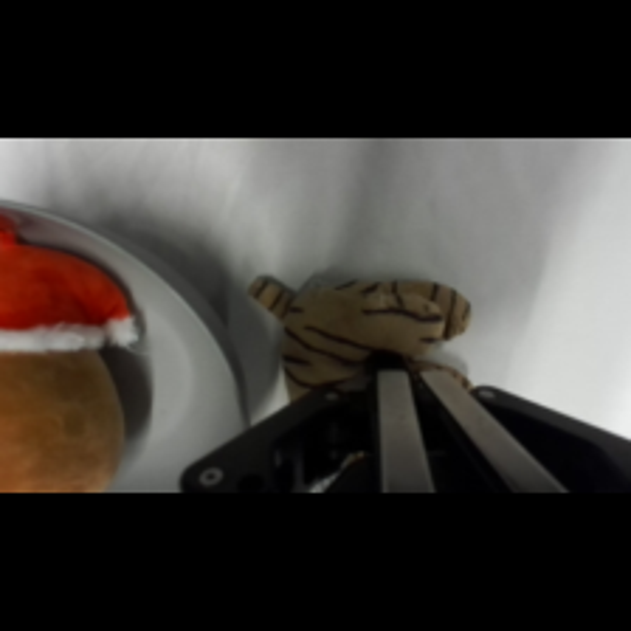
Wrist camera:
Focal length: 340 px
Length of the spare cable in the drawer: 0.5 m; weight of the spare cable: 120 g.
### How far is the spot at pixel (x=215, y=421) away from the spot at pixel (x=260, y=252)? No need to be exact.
9 cm

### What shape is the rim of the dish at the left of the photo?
Round, curved

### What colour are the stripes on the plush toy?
Dark brown or black

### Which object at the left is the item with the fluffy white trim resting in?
A white or grey dish

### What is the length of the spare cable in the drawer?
0.5 m

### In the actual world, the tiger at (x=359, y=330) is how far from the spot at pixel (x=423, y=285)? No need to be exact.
5 cm

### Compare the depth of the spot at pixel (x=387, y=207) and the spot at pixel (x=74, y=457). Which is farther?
the spot at pixel (x=387, y=207)

